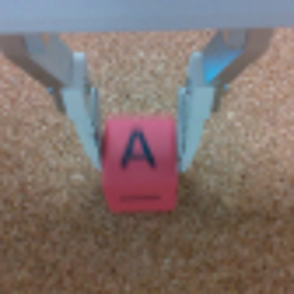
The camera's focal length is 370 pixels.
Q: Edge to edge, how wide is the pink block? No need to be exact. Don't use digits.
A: Three centimetres.
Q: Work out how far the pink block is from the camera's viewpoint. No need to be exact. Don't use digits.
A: Eighteen centimetres.
